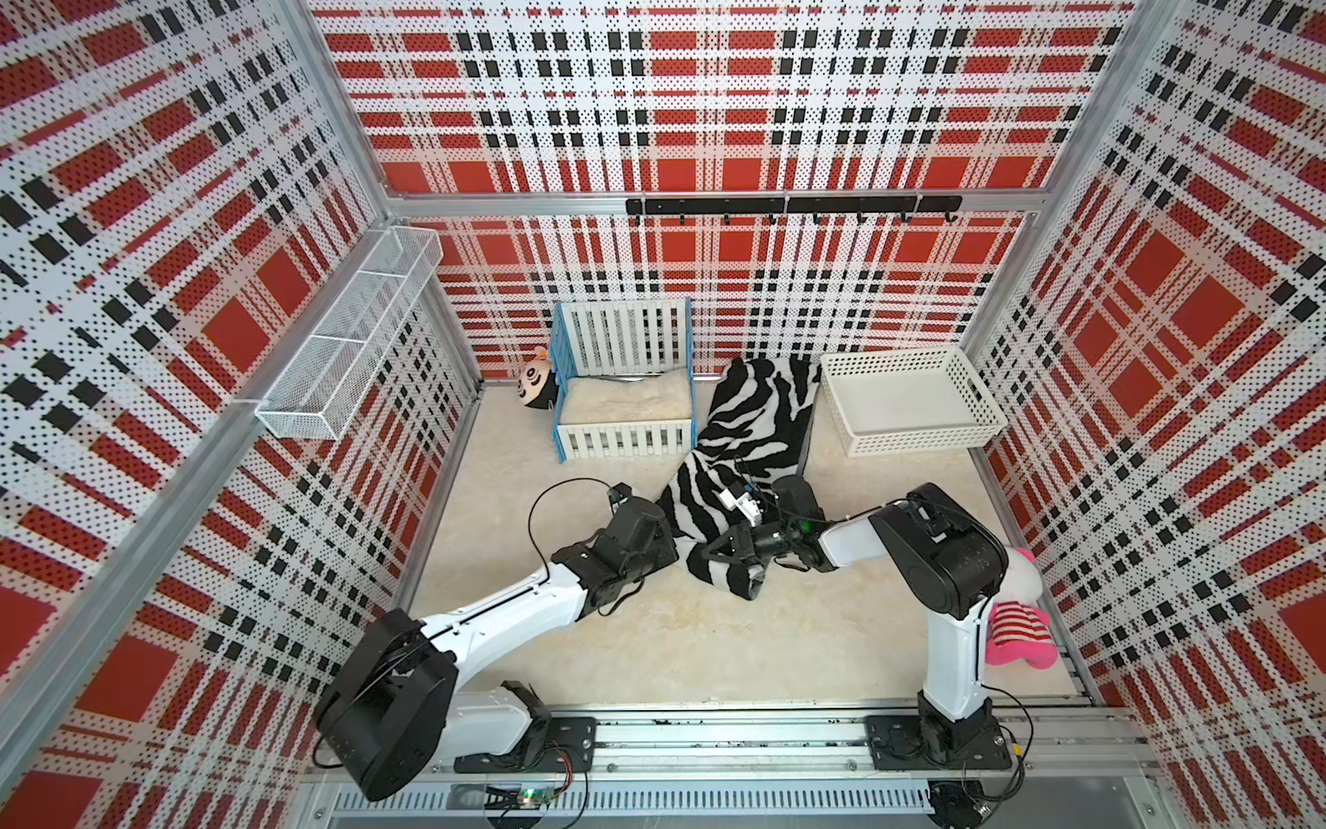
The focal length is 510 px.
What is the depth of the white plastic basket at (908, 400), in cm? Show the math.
Real size ≈ 36.6 cm
Edges: (826, 405), (990, 395)
Size in the image = sqrt((990 - 826)^2 + (405 - 395)^2) = 164 px
Distance = focal length * real size / size in the image = 510 * 36.6 / 164 = 113.8 cm
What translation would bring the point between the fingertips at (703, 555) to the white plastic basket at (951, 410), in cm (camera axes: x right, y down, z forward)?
58.5, -26.8, 27.7
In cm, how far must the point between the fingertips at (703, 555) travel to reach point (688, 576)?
4.7
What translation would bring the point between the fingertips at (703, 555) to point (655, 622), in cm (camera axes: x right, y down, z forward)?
-8.3, 10.8, -3.1
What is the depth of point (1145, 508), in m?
0.748
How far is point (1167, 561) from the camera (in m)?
0.715
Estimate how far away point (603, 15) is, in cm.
71.9
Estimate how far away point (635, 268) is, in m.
1.054
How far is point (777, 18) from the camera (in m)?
0.723
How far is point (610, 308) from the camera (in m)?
1.114
